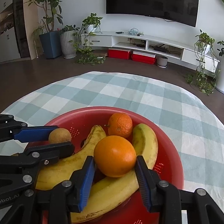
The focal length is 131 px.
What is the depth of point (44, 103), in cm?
29.2
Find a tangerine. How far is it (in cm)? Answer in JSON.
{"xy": [120, 125], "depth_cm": 16.2}
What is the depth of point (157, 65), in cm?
170.9
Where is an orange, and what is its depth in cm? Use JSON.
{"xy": [115, 155], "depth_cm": 10.2}
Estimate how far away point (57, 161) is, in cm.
11.3
